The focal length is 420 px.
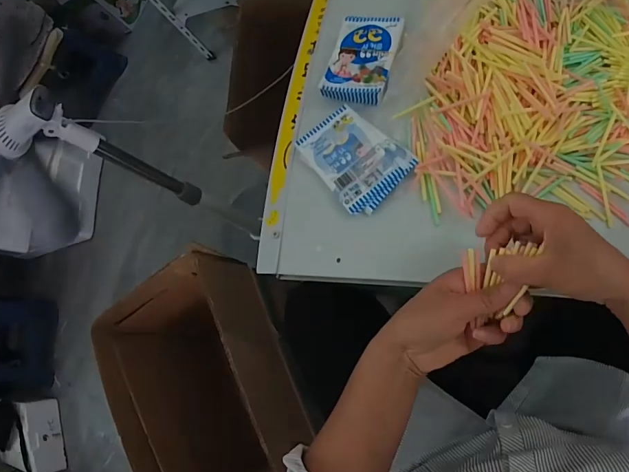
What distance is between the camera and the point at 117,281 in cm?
141.3

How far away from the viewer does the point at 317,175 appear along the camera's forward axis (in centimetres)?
42.7

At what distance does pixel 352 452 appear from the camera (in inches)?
11.27

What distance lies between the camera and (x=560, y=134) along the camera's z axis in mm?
338

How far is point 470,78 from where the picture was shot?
371 millimetres

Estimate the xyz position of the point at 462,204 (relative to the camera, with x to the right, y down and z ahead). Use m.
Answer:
(0.133, -0.031, 0.368)

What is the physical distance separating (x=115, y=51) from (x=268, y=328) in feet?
5.214

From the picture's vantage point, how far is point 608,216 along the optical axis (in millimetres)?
318

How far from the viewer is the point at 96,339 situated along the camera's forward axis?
0.751 metres

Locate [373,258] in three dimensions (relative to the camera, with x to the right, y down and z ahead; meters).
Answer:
(0.055, 0.021, 0.393)

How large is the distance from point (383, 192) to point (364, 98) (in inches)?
4.14

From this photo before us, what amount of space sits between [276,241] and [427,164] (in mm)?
168

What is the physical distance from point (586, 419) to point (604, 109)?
339 mm

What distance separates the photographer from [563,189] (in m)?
0.340

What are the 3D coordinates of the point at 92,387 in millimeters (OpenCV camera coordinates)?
(-880, 506, 1376)

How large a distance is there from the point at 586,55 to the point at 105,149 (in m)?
0.669

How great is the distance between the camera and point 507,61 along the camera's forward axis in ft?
1.200
